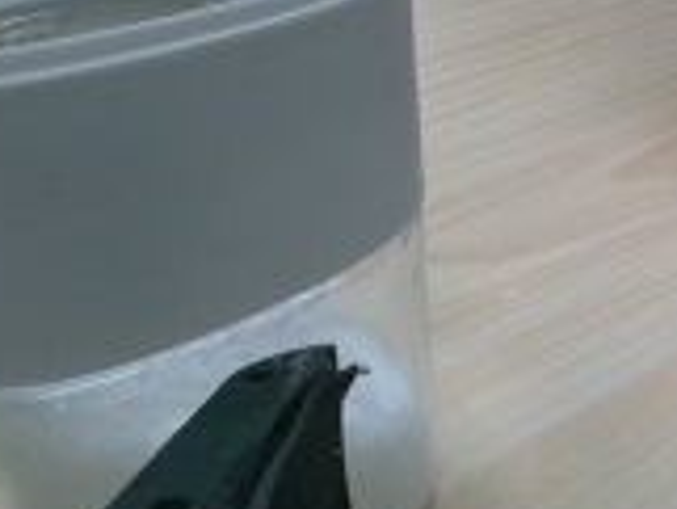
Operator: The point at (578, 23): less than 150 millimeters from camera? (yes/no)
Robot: No
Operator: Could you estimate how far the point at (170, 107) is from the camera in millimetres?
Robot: ~99 millimeters
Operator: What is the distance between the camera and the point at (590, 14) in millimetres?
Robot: ~360 millimeters
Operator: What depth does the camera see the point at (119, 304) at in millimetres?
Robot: ~108 millimeters
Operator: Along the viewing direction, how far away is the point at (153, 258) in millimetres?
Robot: ~106 millimeters
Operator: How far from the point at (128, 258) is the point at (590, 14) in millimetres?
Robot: ~298 millimeters
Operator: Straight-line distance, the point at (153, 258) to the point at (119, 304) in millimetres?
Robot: ~6 millimeters
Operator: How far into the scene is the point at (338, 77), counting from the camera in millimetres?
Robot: ~109 millimeters
